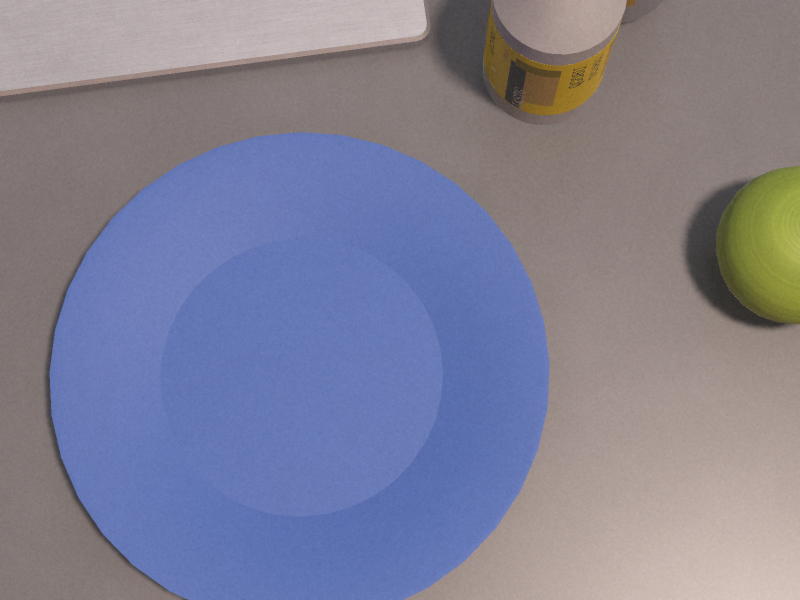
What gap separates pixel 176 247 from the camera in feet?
2.505

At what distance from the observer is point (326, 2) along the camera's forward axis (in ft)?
2.601

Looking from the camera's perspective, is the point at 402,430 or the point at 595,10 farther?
the point at 402,430

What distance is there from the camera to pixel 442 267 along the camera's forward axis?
29.95 inches

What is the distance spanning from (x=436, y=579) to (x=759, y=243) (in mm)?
221

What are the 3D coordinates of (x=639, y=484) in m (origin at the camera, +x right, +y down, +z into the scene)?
(0.119, 0.092, 0.744)

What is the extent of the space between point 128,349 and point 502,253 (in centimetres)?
19.4

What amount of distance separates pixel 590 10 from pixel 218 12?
0.213 metres

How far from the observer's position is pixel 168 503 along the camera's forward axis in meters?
0.733

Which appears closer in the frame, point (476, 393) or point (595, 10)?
point (595, 10)

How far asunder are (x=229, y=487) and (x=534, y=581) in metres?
0.157

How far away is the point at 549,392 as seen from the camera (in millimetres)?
756

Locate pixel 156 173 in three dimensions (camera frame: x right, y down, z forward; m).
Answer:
(-0.127, -0.066, 0.784)

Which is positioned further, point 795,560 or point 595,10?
point 795,560

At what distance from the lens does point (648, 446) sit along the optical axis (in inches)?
29.48

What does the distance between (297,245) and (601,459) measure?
189 mm

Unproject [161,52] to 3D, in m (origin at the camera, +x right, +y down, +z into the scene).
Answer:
(-0.125, -0.130, 0.787)

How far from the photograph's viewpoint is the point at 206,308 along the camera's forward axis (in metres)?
0.763

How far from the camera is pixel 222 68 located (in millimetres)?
789

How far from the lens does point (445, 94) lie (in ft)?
2.602

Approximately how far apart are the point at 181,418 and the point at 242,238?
9.7 centimetres
